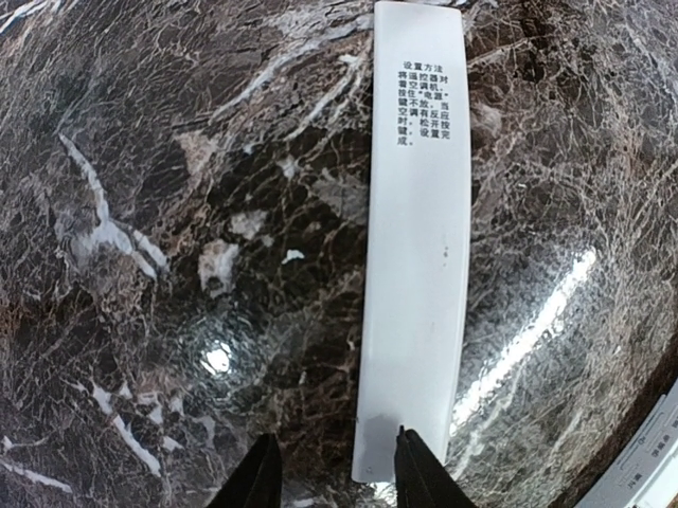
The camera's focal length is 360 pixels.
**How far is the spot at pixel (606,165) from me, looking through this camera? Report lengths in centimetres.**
That's 9.8 cm.

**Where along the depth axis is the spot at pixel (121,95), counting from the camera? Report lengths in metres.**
It's roughly 0.104 m from the lens.

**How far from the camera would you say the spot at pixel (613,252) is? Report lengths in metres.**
0.098 m.

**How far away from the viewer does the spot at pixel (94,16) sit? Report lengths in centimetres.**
It's roughly 10.5 cm from the lens.

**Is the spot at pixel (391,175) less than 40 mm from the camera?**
nope

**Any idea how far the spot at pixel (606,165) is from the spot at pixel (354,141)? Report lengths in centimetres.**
Roughly 8.9 cm in a straight line.

